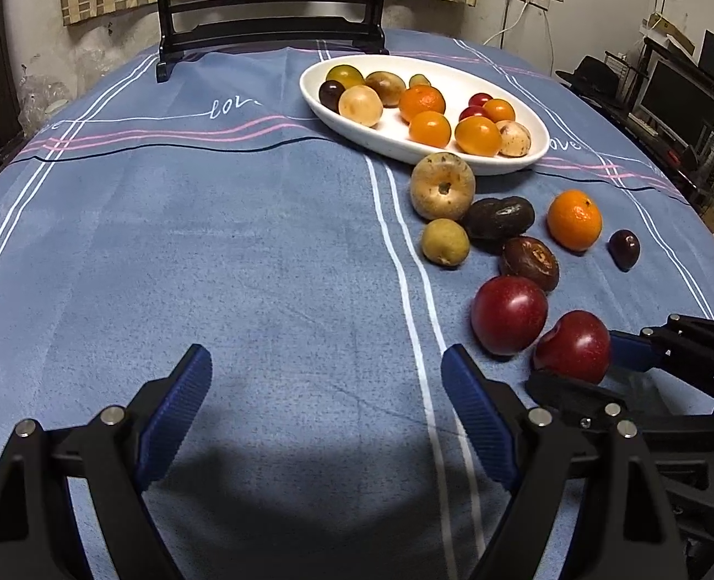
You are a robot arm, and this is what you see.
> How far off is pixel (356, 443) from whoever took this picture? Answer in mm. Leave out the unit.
130
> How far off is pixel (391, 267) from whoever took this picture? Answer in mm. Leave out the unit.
188
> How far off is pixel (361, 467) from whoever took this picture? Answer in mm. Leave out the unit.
124
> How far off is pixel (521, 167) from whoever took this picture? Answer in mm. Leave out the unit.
241
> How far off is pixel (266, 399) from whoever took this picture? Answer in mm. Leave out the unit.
136
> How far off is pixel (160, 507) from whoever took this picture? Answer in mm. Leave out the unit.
98
